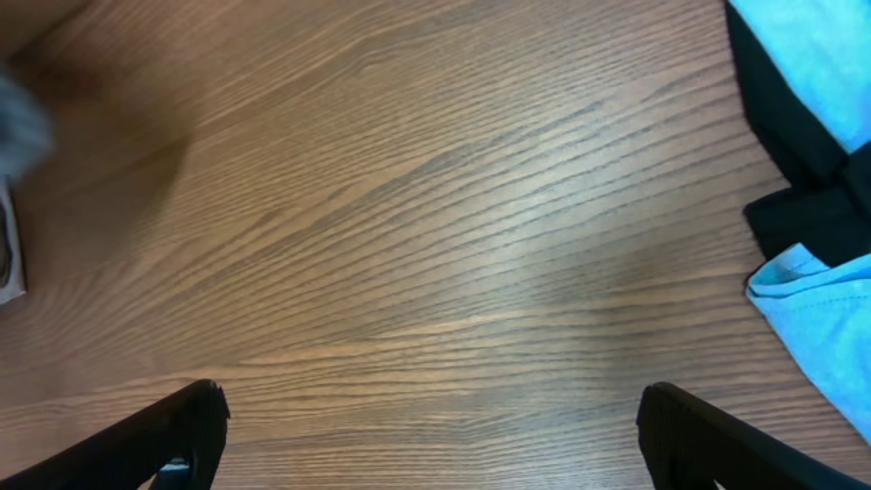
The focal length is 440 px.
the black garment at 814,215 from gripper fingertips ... 237 millimetres
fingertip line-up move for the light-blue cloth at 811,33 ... 200 millimetres to the right and 76 millimetres up
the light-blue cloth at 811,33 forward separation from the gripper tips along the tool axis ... 187 millimetres
